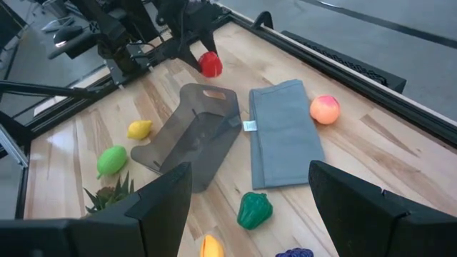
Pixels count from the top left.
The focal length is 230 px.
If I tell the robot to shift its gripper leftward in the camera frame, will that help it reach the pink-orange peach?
No.
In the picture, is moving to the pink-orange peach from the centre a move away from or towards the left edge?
Away from.
